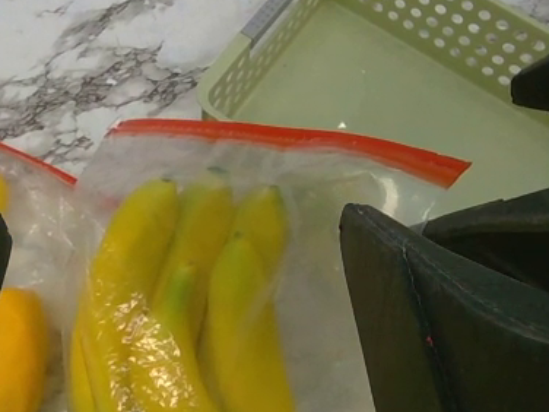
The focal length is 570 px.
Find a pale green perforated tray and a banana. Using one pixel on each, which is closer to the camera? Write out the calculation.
Pale green perforated tray: pixel (373, 43), depth ≈ 49.6 cm
Banana: pixel (240, 354), depth ≈ 28.6 cm
Comparison: 28.6 < 49.6
Closer: banana
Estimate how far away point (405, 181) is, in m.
0.194
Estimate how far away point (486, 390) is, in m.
0.076
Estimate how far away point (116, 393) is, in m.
0.275
